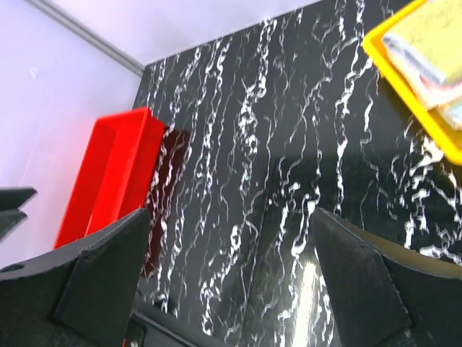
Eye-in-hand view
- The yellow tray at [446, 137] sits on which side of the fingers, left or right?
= right
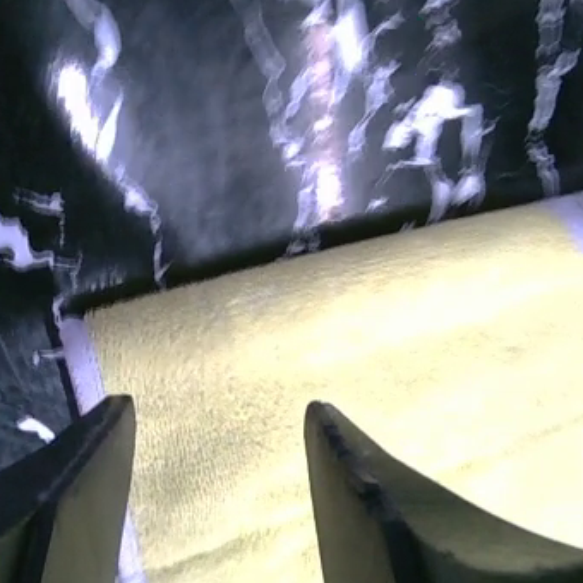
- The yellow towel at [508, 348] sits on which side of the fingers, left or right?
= right
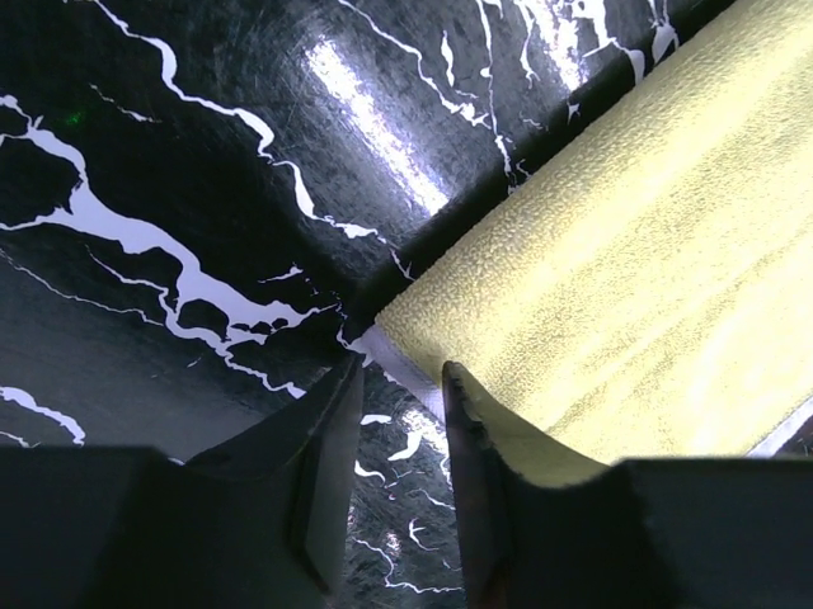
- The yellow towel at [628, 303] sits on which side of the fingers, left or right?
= right
